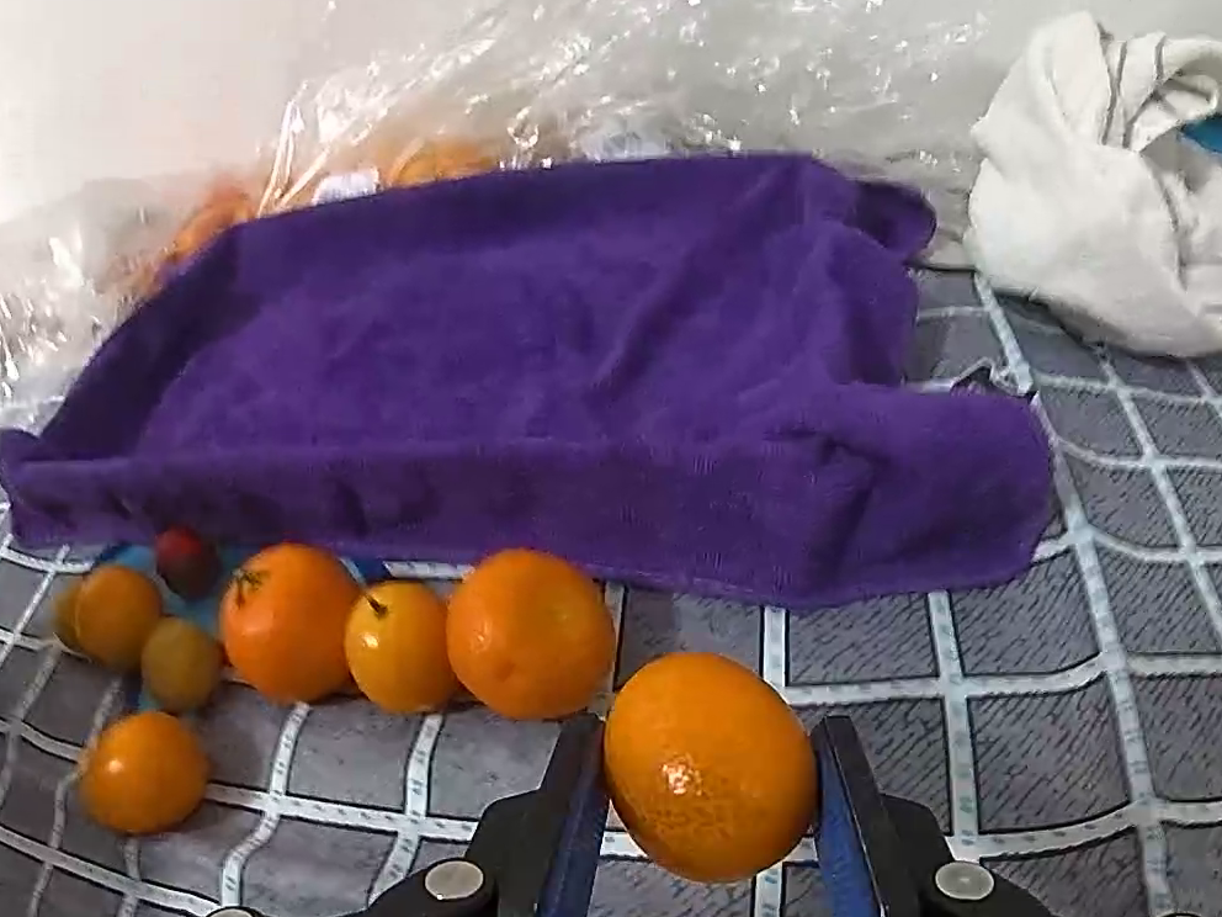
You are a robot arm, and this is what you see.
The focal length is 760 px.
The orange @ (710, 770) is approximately 0.029 meters in width.
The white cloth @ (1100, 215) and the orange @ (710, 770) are 0.236 meters apart.
